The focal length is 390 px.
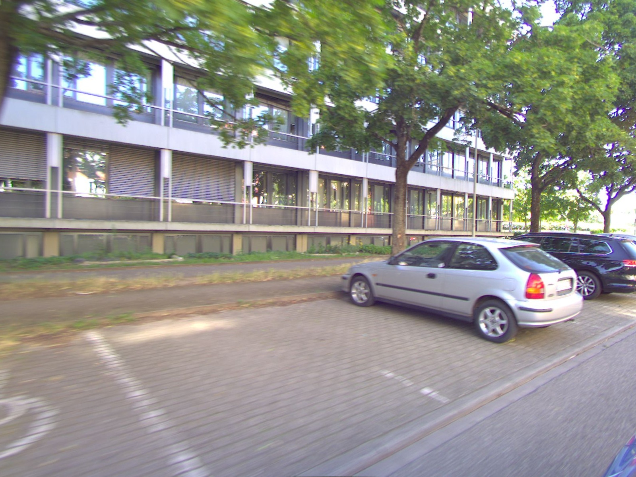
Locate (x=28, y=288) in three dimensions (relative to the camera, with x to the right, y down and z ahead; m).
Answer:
(-4.85, 0.80, 6.83)

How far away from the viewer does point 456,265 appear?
5.86 metres

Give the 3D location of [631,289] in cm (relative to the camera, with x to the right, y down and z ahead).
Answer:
(680, 108, 830)

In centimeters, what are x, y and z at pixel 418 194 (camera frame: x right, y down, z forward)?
(736, -308, 2851)

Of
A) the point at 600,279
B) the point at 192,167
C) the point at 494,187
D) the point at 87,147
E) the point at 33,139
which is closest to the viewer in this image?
the point at 600,279

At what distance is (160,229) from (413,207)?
58.3 feet

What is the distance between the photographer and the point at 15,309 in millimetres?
5876

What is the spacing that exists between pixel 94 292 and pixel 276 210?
46.5ft

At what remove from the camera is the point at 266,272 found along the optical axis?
33.6 ft

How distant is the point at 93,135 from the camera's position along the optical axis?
14746mm

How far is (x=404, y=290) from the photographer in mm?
6532

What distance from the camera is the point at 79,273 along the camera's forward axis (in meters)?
9.56

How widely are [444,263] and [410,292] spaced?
2.54 ft

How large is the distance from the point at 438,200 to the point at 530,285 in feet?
78.4

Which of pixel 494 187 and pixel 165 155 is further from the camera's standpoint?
pixel 494 187

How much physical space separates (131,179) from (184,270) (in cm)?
783

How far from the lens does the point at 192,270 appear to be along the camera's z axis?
1072 centimetres

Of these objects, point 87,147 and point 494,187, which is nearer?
point 87,147

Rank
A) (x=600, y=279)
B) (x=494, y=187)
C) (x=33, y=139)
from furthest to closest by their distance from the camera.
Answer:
(x=494, y=187)
(x=33, y=139)
(x=600, y=279)

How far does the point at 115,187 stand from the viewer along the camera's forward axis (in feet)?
53.6

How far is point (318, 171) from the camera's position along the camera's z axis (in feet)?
74.5

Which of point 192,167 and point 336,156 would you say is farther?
point 336,156

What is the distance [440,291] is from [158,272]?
713cm
